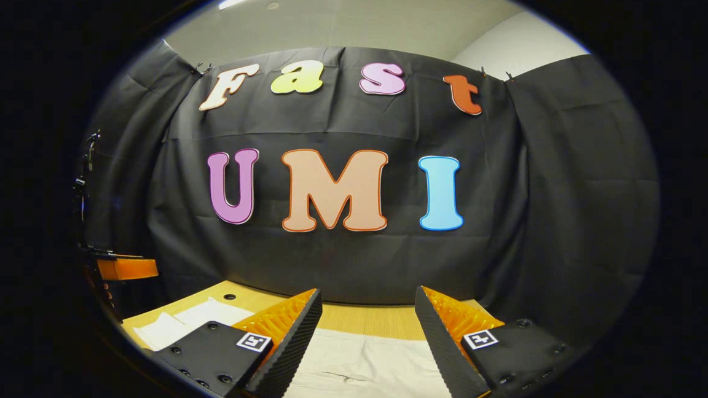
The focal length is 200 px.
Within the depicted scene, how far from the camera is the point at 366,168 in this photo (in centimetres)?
66.3

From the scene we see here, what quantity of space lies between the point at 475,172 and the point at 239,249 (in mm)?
999

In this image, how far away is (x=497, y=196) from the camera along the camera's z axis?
2.105ft

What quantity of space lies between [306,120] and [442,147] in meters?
0.53

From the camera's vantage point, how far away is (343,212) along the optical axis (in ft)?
2.16

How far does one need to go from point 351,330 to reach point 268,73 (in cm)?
126.1

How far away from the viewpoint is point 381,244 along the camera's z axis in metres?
0.65

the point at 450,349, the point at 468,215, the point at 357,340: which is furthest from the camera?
the point at 468,215

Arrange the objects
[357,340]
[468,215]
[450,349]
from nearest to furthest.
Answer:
[450,349] < [357,340] < [468,215]

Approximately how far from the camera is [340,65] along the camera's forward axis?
730mm

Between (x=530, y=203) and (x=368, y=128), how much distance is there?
0.81m

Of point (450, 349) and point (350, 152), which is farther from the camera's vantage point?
point (350, 152)

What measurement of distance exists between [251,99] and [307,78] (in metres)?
0.28

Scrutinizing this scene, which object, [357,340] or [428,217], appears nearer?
[357,340]

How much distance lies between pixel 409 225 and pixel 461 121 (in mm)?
555

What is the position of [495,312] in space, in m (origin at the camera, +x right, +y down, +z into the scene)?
(0.666, 0.615, 0.605)

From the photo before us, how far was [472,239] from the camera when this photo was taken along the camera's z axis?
62.7 cm

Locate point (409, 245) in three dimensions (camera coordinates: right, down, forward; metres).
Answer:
(0.189, 0.181, 0.645)

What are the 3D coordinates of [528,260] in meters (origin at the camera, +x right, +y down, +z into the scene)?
(0.777, 0.301, 0.577)

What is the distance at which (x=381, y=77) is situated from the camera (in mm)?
723

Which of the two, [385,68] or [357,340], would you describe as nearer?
[357,340]

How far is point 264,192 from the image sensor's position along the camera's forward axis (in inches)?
25.85

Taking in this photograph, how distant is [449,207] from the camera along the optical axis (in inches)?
25.60
